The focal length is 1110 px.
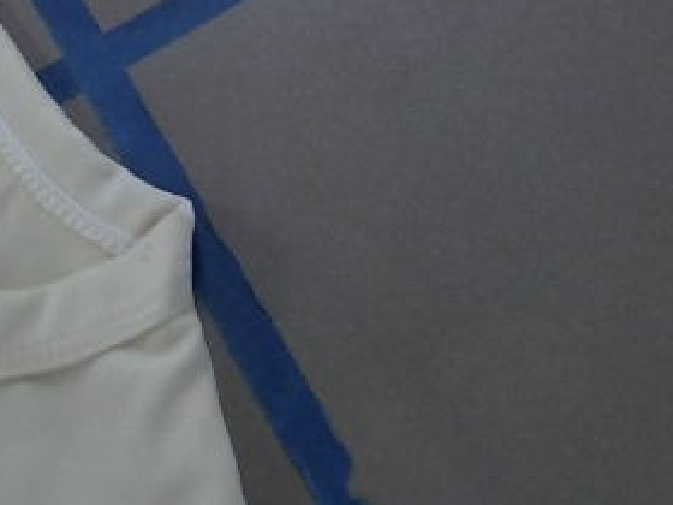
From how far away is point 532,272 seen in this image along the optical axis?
0.212 meters

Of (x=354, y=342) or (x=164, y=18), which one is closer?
(x=354, y=342)

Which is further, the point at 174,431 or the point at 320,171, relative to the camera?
the point at 320,171

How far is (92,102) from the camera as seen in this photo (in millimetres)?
228

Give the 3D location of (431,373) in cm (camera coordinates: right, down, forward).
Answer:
(1.7, 2.2, 20.7)

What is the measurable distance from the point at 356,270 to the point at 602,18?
70 millimetres

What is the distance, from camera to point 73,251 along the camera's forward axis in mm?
215

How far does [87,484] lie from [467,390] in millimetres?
71

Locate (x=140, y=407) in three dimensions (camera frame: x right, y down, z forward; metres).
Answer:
(-0.036, 0.028, 0.200)

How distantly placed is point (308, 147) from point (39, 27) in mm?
66

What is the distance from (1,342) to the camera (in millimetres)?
209

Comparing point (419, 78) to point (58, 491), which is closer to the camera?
point (58, 491)

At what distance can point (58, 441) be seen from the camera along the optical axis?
0.202 meters

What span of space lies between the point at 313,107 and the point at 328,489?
0.075 m

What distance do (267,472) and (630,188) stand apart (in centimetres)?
8.5

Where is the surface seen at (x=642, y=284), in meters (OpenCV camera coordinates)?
(0.054, 0.006, 0.210)

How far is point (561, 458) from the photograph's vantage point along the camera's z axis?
0.660ft

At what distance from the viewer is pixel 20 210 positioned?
0.218 meters

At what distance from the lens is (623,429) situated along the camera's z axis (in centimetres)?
20.2

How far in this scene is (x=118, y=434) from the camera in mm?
200

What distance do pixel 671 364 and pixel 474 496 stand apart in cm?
4.2
